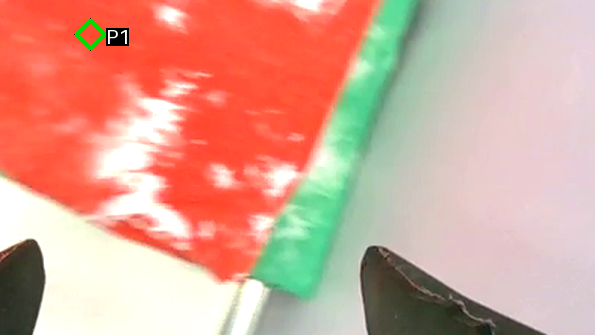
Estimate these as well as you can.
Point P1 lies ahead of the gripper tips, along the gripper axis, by 18.7 centimeters.
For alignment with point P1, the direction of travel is left.
